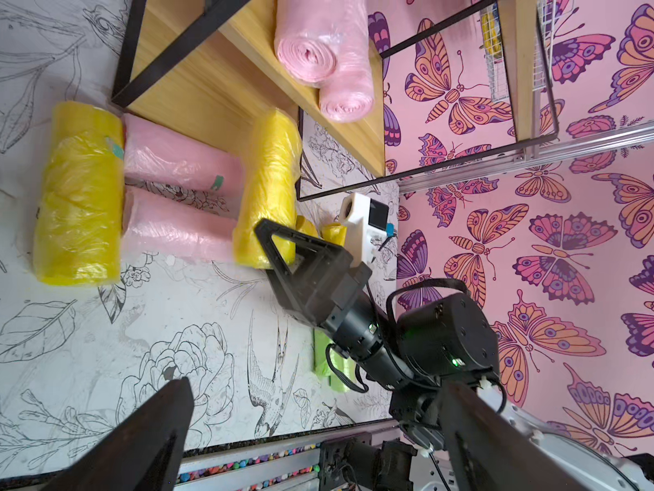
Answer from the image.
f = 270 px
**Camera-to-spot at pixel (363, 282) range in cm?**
24.6 cm

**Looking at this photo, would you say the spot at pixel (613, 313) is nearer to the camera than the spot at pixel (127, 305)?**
no

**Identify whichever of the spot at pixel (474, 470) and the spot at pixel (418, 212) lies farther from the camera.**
the spot at pixel (418, 212)

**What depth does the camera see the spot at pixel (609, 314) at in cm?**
66.1 cm

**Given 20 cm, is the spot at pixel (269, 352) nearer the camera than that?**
no

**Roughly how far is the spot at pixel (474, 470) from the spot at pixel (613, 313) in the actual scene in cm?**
84.1 cm

